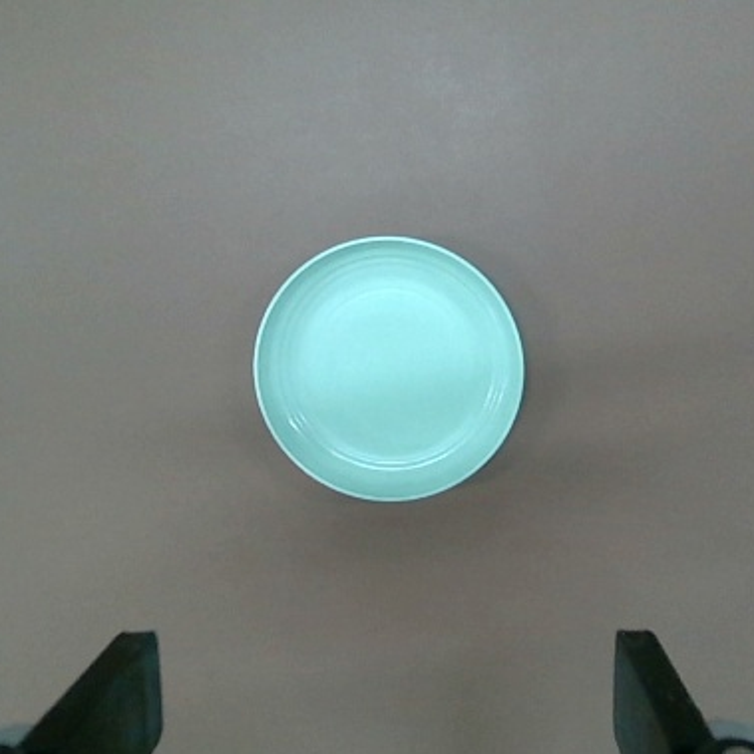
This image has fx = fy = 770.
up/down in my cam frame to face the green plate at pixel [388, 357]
Up.
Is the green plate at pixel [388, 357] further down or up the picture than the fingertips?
Up.
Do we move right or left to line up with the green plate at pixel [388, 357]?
Left.
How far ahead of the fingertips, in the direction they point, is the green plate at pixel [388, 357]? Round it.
0.42 m.
